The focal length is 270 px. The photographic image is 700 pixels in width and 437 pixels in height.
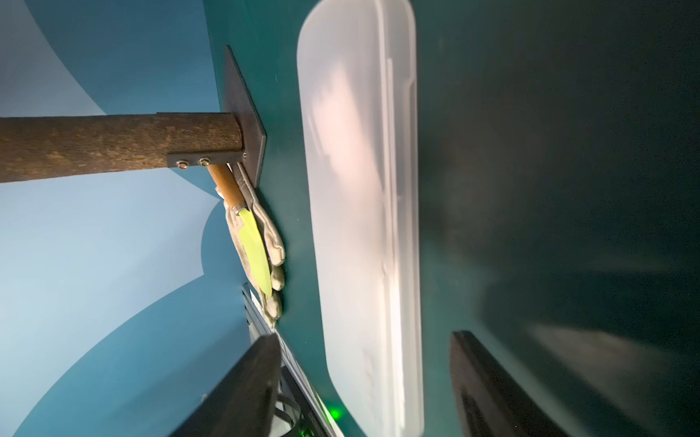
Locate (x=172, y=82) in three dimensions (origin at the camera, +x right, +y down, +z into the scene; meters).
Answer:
(-0.270, -0.194, 0.409)

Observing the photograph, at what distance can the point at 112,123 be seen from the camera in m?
0.24

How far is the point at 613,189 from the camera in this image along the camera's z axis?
0.06 meters

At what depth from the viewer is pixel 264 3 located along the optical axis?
207 millimetres

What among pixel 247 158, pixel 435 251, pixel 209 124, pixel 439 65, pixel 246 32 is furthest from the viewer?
pixel 247 158

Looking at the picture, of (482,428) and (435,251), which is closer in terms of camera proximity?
(482,428)

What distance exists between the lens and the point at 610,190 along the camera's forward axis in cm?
6.3

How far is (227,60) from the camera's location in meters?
0.32

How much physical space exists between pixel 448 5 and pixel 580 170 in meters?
0.06

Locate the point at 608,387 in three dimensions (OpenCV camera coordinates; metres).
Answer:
(0.068, 0.041, 0.073)

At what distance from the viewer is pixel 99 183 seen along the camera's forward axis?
15.77 inches

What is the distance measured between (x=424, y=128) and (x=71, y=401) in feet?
2.22

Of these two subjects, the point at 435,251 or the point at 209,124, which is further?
the point at 209,124

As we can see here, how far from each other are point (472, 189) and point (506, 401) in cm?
5.7

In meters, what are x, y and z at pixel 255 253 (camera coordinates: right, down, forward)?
(-0.109, 0.036, 0.324)

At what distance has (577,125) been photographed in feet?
0.21

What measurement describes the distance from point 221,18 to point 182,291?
16.49 inches

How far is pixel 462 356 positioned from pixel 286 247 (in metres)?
0.21

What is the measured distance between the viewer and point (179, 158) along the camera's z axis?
0.28m

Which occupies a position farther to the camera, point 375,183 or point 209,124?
point 209,124

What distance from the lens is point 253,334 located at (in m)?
0.56

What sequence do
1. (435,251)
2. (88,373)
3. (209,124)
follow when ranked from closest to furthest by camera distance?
(435,251)
(209,124)
(88,373)

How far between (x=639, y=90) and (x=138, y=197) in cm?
53.9
